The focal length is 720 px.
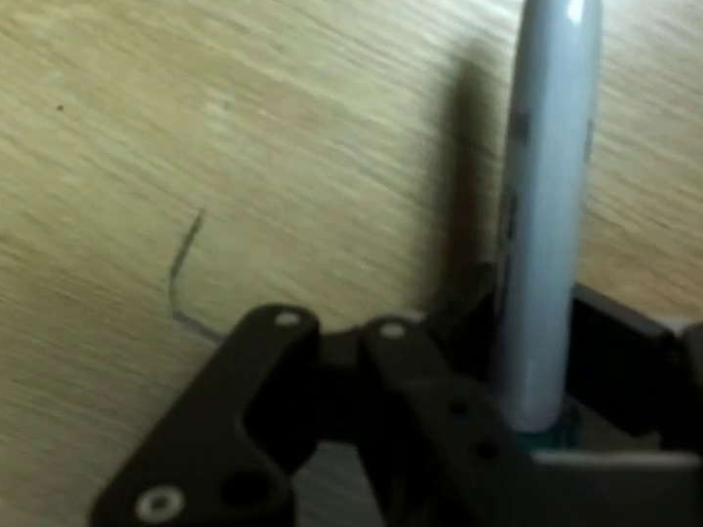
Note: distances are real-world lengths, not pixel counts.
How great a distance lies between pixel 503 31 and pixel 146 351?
0.114m

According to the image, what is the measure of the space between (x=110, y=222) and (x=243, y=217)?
3.2cm

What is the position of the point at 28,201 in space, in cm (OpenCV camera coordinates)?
(-7.6, -1.5, 17.0)

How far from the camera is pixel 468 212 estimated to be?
0.168 meters

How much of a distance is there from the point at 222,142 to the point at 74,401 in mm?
75

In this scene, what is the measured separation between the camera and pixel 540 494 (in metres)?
0.080

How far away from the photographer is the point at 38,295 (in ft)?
0.574

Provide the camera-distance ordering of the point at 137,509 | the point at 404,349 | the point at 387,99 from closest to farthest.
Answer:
the point at 137,509
the point at 404,349
the point at 387,99

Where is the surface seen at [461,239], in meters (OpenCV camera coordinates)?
(0.026, -0.006, 0.170)

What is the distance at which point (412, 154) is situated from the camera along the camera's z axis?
0.166 m

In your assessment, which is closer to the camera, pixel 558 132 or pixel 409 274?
pixel 558 132

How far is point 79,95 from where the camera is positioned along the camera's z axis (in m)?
0.166

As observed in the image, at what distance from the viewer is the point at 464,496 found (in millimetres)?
82

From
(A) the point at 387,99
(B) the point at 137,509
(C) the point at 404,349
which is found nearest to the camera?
(B) the point at 137,509

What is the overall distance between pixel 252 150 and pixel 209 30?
29mm

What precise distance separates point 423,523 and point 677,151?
0.118 metres

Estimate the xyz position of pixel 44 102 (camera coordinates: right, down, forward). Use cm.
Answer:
(-7.1, -3.7, 16.6)

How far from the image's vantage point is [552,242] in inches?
5.07

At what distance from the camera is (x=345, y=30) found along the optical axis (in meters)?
0.161

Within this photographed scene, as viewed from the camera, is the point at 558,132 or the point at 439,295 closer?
the point at 558,132

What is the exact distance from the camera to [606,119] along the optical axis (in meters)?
0.164

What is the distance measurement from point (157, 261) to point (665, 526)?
125mm

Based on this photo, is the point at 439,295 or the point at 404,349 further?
the point at 439,295
